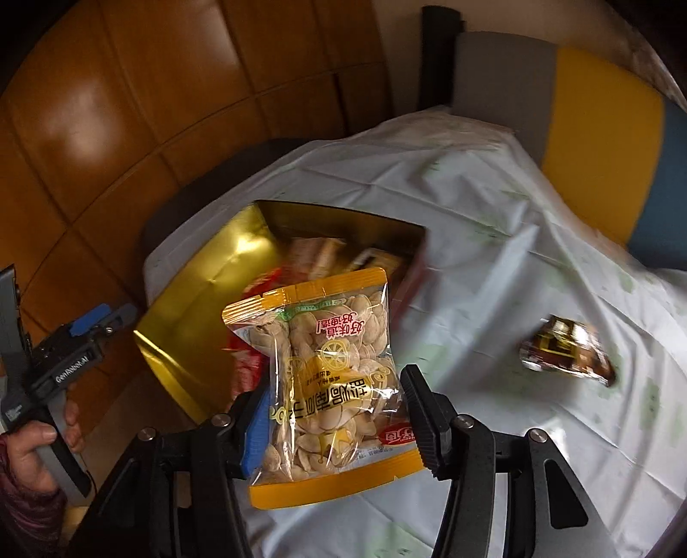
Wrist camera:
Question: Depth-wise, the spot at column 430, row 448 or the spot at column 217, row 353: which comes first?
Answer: The spot at column 430, row 448.

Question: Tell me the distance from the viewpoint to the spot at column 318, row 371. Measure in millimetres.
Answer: Approx. 113 mm.

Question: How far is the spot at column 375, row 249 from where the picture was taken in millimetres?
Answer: Approx. 291 mm.

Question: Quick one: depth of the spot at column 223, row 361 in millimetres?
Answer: Approx. 271 mm.

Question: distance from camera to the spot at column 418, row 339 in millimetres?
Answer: Approx. 233 mm.

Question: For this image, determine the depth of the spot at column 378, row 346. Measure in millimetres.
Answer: Approx. 120 mm.

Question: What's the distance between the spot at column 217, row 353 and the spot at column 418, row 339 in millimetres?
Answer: Approx. 221 mm.

